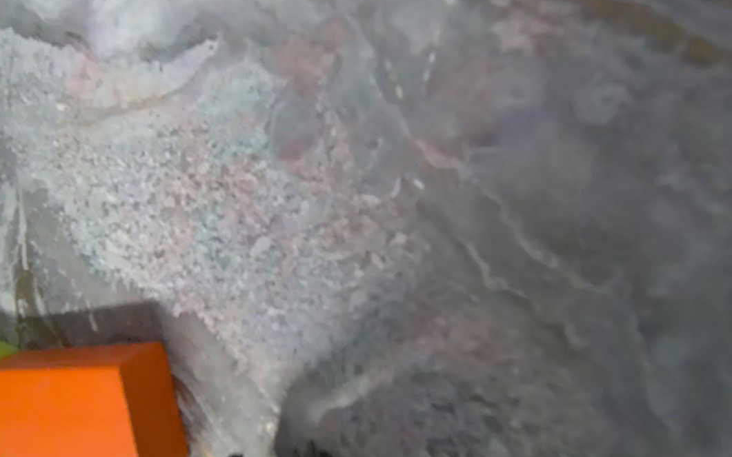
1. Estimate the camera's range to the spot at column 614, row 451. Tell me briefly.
Along the camera's viewing axis, the spot at column 614, row 451 is 80 millimeters out.
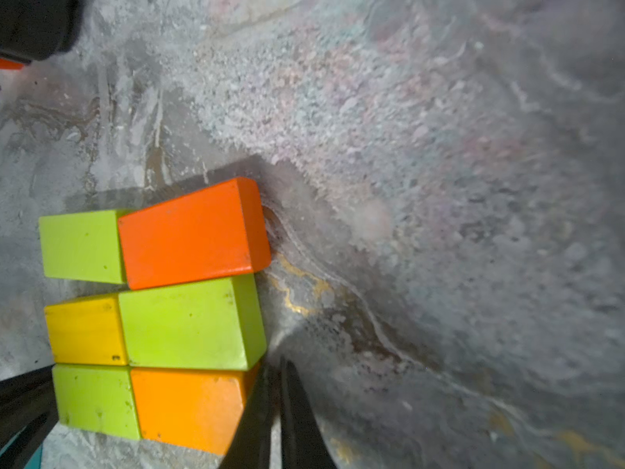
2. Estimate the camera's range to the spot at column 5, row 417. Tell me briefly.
Along the camera's viewing axis, the spot at column 5, row 417 is 104 millimeters out.
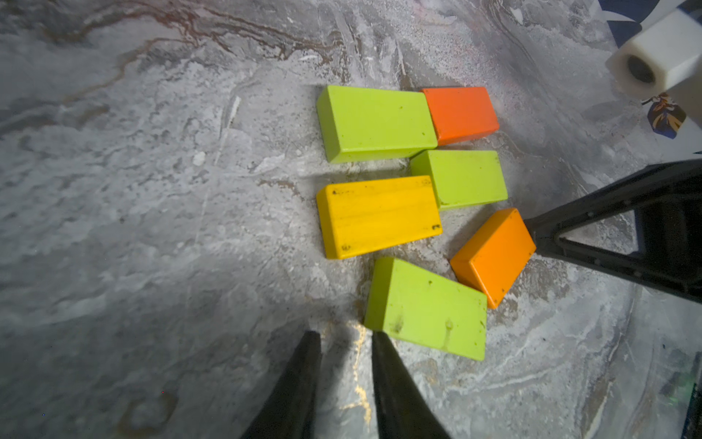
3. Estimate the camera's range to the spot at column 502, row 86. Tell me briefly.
Along the camera's viewing axis, the spot at column 502, row 86 is 187 millimeters out.
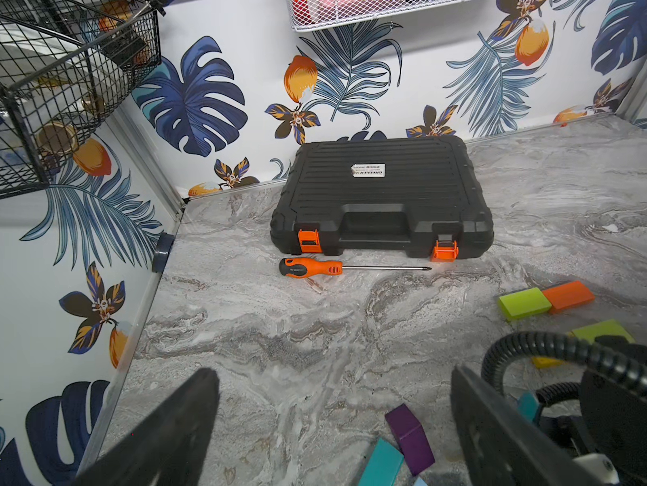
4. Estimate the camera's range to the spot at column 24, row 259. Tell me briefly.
Along the camera's viewing axis, the spot at column 24, row 259 is 372 millimeters out.
